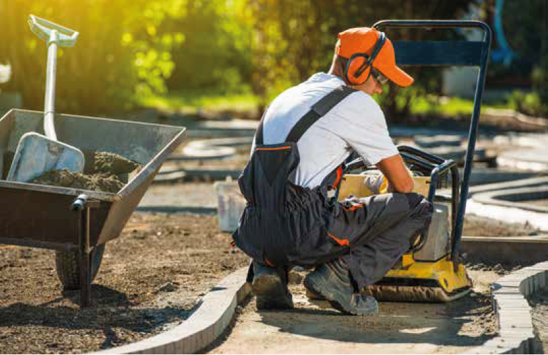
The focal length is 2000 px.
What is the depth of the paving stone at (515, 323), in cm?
1003.9
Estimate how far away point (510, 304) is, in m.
10.906
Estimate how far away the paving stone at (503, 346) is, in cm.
926.6
